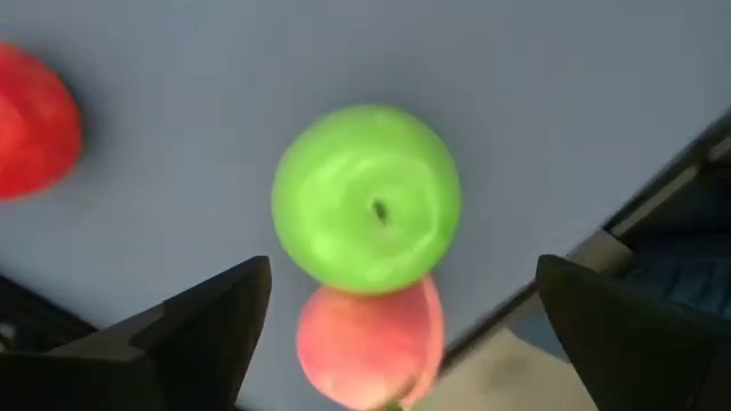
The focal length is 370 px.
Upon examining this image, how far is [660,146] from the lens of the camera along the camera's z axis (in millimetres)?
176

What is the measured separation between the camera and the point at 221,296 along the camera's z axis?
78 millimetres

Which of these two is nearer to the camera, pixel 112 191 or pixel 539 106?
pixel 539 106

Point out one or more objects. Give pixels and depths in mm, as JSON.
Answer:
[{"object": "green apple", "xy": [366, 196], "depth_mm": 136}]

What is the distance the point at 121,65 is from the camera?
18.7 cm

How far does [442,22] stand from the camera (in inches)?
6.46

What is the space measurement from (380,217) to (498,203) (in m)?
0.088

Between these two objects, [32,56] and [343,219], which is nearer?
[343,219]

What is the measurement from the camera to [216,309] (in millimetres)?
77

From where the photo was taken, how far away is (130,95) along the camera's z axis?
0.193 m

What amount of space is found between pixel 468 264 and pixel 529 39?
0.393ft

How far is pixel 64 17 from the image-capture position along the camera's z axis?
0.590 ft

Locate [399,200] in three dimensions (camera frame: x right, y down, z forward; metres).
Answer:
(0.011, -0.003, 0.136)

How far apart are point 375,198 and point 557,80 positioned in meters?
0.106

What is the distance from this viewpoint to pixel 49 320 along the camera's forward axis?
25.4cm

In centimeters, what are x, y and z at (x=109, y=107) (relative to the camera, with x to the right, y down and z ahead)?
(-14.0, -5.5, 19.7)

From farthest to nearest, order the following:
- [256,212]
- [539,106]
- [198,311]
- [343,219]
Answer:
[256,212] > [539,106] > [343,219] > [198,311]

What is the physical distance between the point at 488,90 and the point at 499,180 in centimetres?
4.6
